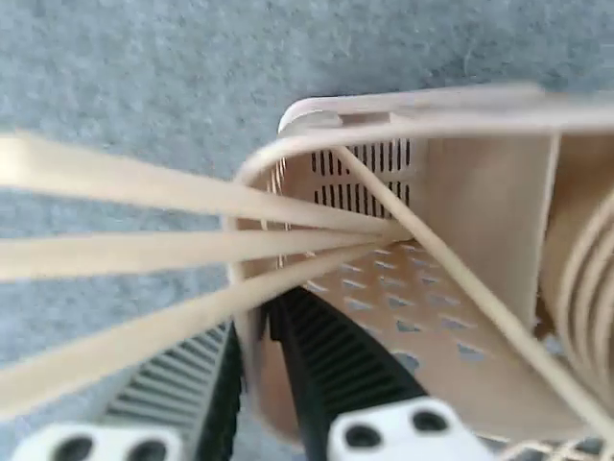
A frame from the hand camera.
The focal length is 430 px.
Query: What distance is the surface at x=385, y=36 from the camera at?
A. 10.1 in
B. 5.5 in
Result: A. 10.1 in
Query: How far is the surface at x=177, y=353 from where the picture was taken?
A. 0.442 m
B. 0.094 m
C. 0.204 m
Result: B. 0.094 m
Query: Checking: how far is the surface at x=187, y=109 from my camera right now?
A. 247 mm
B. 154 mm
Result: A. 247 mm
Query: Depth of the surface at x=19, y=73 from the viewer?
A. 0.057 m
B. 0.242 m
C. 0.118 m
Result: B. 0.242 m
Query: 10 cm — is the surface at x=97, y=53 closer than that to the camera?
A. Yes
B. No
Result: B. No
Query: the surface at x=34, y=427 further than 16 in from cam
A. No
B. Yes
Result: A. No
